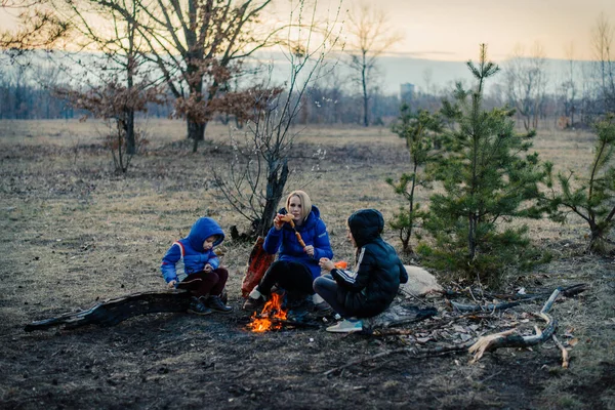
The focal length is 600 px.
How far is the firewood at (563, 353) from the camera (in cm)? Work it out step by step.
Opposite edges: (554, 334), (565, 368)
Real size ≈ 27.8 cm
Size in pixels = √((565 - 554)² + (368 - 334)²) = 36 px
Depth = focal length · real size / size in pixels = 600 · 27.8 / 36 = 463.3 cm
